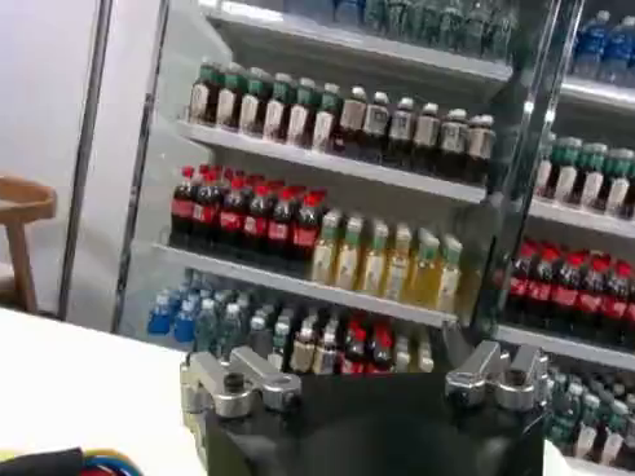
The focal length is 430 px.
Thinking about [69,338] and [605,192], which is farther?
[605,192]

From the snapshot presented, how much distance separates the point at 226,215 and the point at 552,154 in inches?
36.53

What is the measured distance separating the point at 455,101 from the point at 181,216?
929 mm

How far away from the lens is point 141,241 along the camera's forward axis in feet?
4.32

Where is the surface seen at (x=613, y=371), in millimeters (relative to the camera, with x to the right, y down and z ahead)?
(968, 437, 1312)

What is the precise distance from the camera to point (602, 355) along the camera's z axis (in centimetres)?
109.9

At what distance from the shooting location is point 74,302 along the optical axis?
6.512 ft

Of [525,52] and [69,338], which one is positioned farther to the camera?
[525,52]

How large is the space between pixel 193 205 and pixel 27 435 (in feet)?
3.18

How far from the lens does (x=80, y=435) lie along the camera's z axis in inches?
13.33

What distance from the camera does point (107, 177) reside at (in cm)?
189.1

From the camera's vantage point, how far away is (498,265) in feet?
3.45

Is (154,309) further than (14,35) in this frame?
No

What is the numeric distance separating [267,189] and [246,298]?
35.9 cm

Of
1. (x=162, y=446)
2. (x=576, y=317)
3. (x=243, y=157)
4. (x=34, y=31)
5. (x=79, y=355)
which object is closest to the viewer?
(x=162, y=446)

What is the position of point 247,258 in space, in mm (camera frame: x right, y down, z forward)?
(-202, 59, 1270)

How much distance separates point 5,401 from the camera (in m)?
0.36

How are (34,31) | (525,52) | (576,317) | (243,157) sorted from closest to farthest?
(525,52) → (576,317) → (243,157) → (34,31)

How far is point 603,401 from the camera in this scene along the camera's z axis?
3.837 feet

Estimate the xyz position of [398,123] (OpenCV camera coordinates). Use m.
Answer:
(0.225, -0.314, 1.168)

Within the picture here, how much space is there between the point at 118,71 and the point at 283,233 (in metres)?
1.16

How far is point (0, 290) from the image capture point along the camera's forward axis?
144.3 cm

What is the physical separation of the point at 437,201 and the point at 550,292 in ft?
1.63
